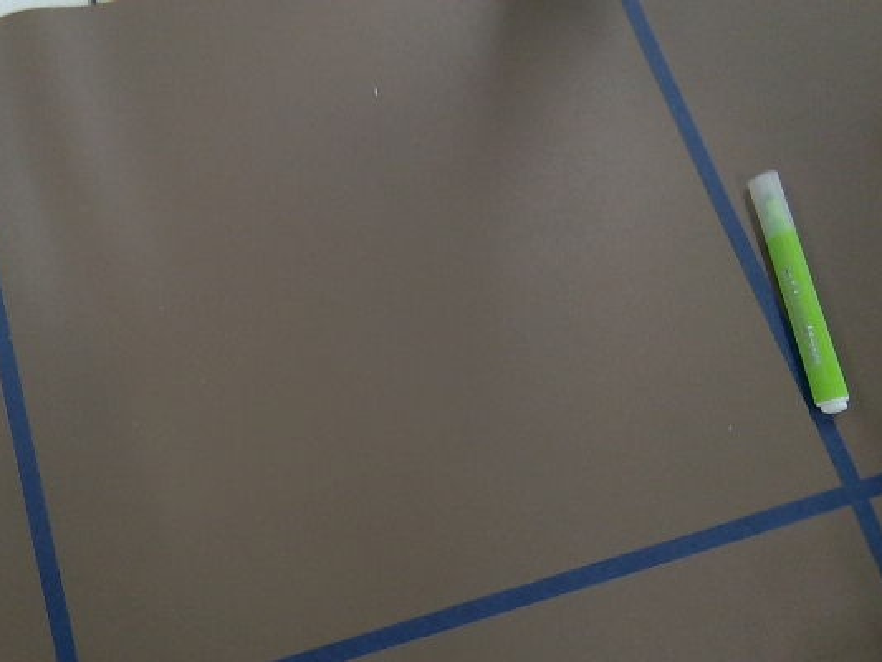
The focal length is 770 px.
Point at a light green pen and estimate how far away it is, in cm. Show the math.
Pixel: (766, 194)
Endpoints: (760, 174), (836, 412)
Size in pixels = √((836 - 760)² + (412 - 174)²) = 250 px
Actual size ≈ 13.6 cm
Depth = focal length · actual size / size in pixels = 770 · 13.6 / 250 = 41.9 cm
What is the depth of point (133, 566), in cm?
39.1
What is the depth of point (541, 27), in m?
0.451
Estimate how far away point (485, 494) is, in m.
0.394
